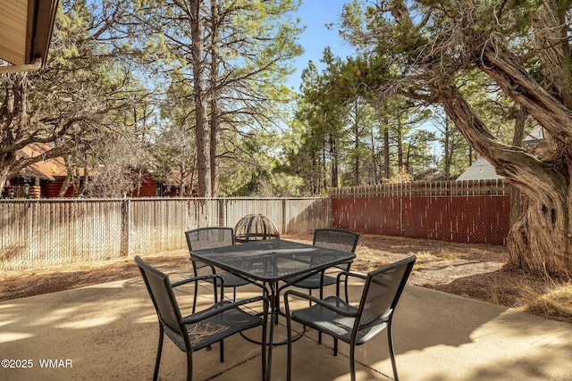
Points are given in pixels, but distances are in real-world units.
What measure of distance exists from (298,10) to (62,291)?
8.26m

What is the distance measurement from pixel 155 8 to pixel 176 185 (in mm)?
13752

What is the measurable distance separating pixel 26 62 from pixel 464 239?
9.47 meters

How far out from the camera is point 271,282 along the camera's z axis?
2.08m

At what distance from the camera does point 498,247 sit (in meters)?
7.34

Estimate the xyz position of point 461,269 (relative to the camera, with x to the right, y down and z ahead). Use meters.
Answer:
(3.13, 1.40, 5.30)

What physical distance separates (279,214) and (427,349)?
788cm

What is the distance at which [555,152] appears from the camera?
4.53 m

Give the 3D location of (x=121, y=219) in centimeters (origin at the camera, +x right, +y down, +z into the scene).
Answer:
(-368, 64, 664)

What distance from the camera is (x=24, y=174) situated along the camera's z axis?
1159cm

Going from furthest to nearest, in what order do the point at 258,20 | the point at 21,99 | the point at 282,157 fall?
the point at 282,157, the point at 258,20, the point at 21,99

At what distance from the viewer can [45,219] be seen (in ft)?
18.7

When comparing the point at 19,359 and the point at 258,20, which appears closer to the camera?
the point at 19,359

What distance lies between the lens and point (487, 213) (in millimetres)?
7668

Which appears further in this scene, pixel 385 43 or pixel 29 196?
pixel 29 196

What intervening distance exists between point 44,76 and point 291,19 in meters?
6.06

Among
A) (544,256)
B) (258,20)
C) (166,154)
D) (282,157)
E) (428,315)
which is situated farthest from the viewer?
(166,154)

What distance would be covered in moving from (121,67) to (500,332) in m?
8.41

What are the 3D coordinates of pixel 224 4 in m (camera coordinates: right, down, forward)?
(-1.67, -5.08, 8.12)

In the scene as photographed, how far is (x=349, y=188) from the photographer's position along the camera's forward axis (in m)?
11.3

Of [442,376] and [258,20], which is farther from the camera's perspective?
[258,20]

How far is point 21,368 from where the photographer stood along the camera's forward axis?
2.26 m

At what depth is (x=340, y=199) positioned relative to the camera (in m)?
11.5
